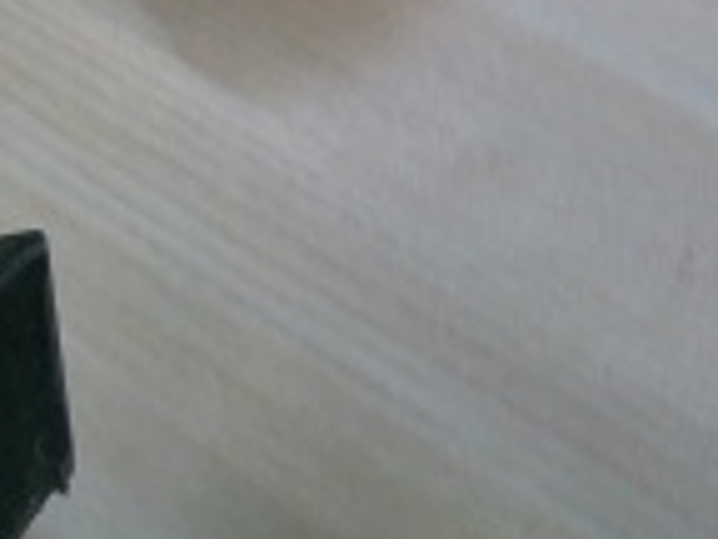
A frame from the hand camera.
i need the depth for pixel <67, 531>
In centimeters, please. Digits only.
12.4
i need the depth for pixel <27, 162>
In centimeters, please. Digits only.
14.3
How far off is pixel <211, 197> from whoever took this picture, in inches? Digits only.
5.4
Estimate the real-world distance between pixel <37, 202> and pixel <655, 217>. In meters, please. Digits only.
0.077
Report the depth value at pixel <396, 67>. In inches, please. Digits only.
5.6
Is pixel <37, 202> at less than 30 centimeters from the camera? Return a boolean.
true
